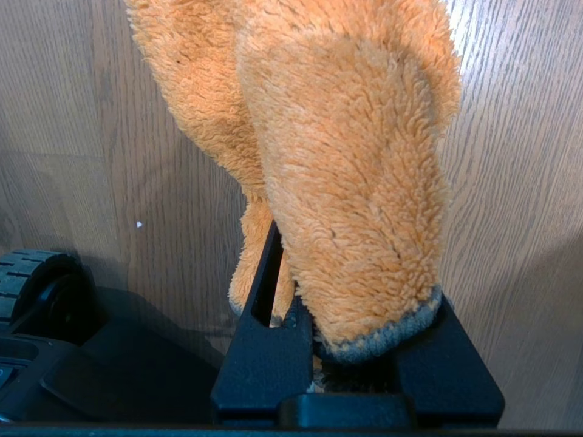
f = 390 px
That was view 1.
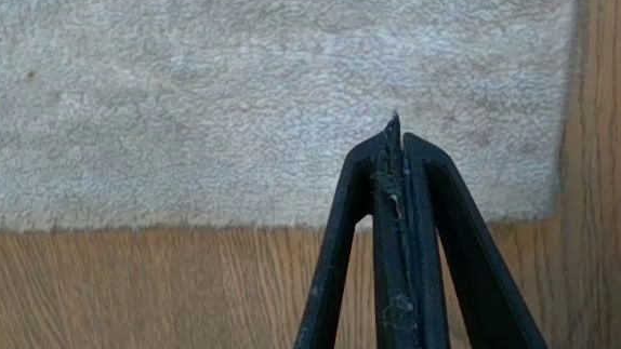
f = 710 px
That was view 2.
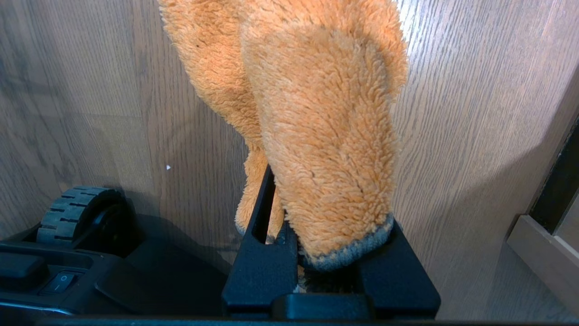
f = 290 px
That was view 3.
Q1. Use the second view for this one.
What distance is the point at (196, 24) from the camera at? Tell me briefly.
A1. It's 43.9 cm away.

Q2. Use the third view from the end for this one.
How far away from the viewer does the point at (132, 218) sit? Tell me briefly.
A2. 48.4 cm from the camera.

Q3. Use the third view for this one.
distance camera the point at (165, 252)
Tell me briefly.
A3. 48.4 cm.

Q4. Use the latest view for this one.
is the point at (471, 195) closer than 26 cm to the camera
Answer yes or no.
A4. no

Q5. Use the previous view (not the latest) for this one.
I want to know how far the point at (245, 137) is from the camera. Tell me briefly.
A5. Its depth is about 46.2 cm.

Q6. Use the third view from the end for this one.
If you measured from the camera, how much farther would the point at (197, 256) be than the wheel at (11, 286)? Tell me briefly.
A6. Something like 9.0 cm.

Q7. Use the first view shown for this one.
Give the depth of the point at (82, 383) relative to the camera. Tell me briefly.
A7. 32.9 cm from the camera.

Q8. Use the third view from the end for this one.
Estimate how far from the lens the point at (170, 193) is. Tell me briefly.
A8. The depth is 46.6 cm.

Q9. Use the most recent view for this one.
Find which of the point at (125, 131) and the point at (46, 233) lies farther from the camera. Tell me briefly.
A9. I'd go with the point at (125, 131).

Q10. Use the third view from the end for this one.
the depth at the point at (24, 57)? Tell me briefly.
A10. The depth is 41.5 cm.

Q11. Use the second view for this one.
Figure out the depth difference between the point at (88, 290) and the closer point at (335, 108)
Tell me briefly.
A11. by 8.0 cm

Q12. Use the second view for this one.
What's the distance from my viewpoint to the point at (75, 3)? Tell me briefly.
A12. That's 43.9 cm.

